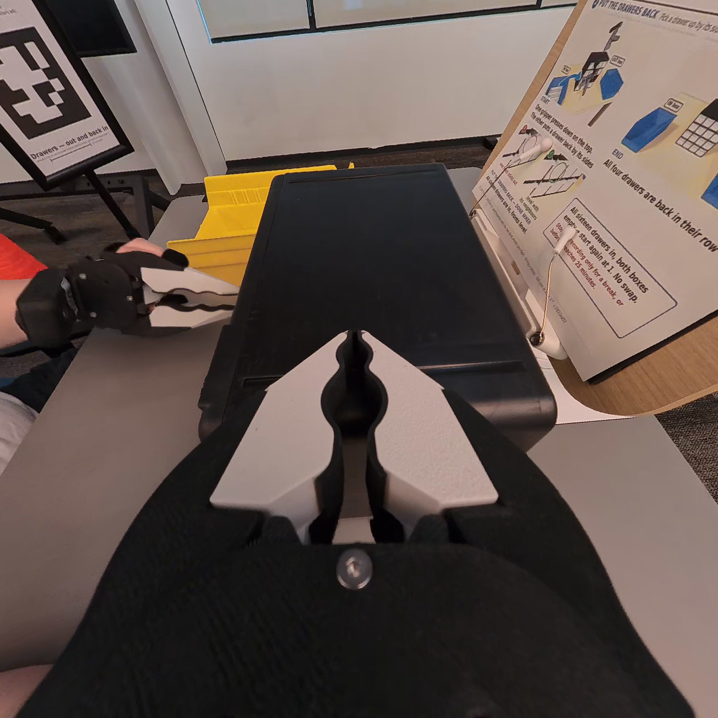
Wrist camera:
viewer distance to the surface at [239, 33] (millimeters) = 2054
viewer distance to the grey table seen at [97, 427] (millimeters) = 379
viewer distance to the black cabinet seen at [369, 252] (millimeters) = 203
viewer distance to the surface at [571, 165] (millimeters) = 256
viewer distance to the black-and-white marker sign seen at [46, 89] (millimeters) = 665
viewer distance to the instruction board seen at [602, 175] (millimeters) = 228
